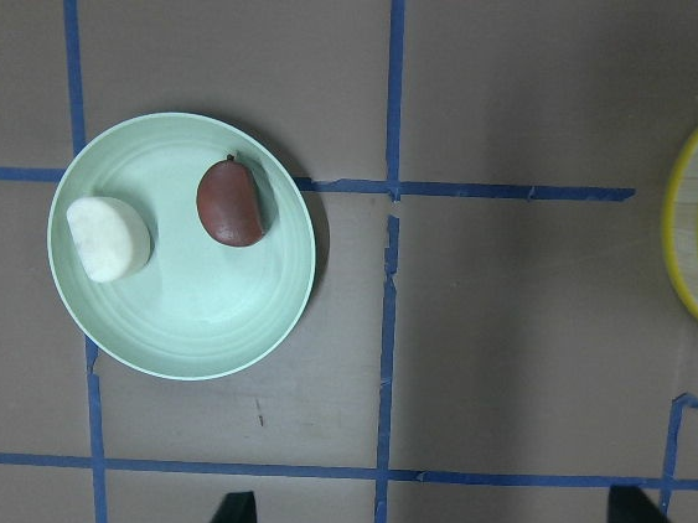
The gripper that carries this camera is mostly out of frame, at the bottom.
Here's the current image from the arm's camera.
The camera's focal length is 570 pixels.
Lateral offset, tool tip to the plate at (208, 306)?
Roughly 15.4 centimeters to the left.
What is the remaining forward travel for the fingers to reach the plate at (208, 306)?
Looks like 30.1 centimeters.
